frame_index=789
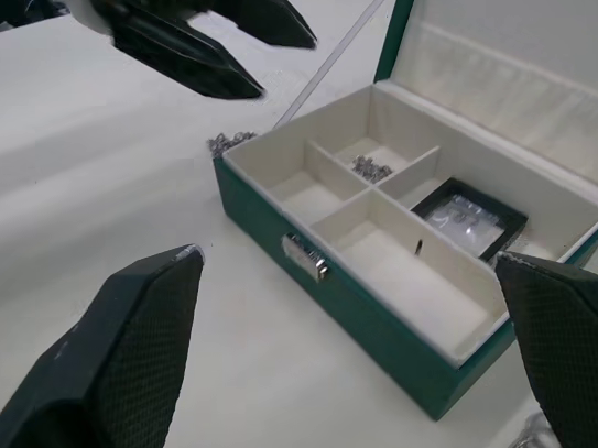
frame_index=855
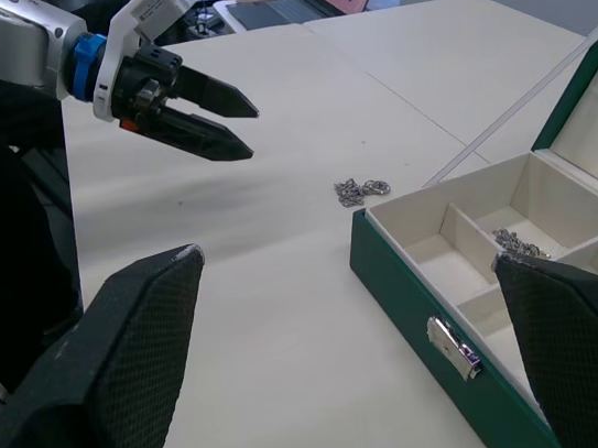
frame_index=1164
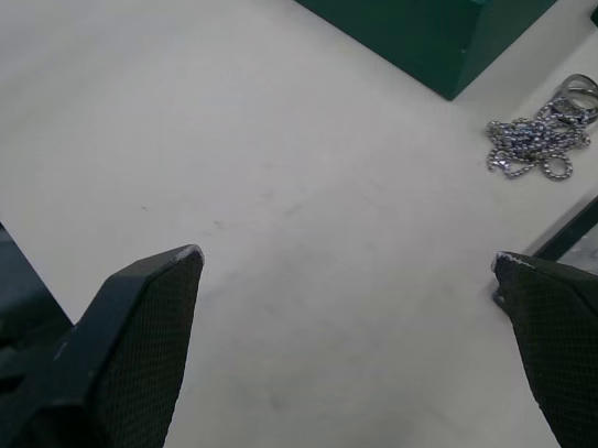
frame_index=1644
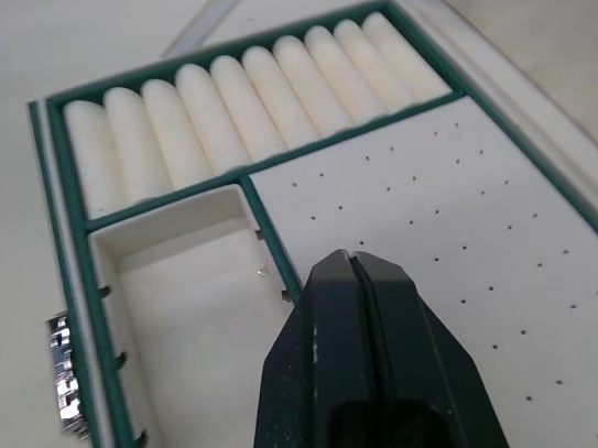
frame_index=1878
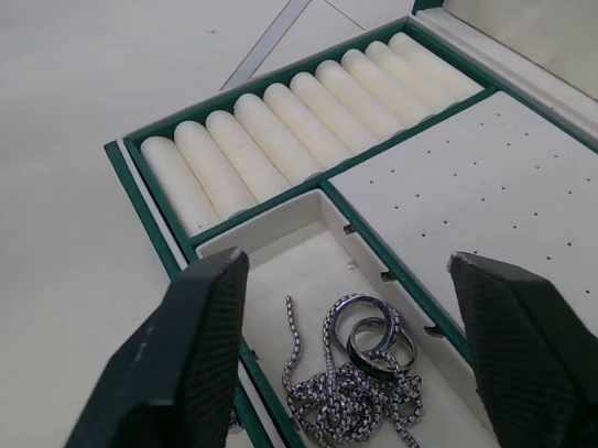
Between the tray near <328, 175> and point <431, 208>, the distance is 4.0 cm.
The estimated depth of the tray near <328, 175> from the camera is 16.2 cm.
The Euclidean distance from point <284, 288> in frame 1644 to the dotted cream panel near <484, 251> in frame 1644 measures 6.1 cm.
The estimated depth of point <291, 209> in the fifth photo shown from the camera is 15.8 cm.
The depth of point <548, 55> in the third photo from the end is 21.1 cm.
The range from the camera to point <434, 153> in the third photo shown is 19.5 cm.
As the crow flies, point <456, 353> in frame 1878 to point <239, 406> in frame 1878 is 6.3 cm.
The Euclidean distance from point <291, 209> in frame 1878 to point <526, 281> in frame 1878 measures 9.4 cm.
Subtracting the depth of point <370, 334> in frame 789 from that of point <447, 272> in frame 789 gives 4.4 cm.
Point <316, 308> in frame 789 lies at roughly 29.1 cm from the camera.
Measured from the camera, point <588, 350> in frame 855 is 6.8 cm away.
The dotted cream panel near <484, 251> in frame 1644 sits 12.8 cm from the camera.
